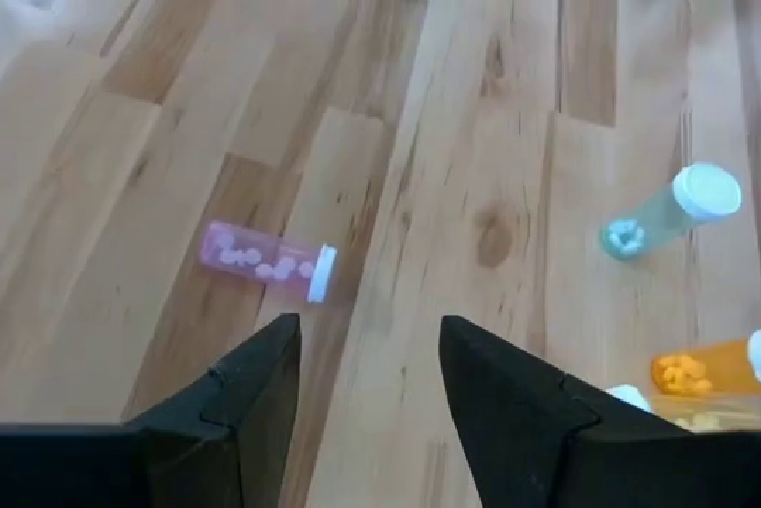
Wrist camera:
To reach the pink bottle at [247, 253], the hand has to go left.
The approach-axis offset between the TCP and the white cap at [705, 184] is 4.2 inches.
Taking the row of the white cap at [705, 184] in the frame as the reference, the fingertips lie below it.
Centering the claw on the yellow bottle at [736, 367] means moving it 6.2 inches right and 2.1 inches down.
